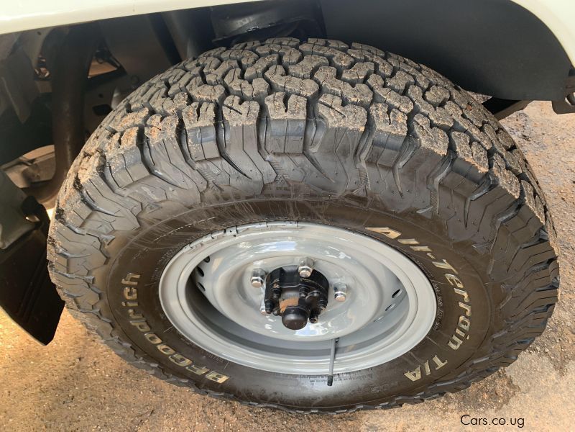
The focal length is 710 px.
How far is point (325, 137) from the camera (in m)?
0.95
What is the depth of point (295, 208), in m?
1.00
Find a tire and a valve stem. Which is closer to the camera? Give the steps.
Tire: pixel (310, 175), depth ≈ 96.1 cm
Valve stem: pixel (332, 361), depth ≈ 125.8 cm
Compare the depths: 96.1 < 125.8
Closer: tire
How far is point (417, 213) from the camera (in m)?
0.97
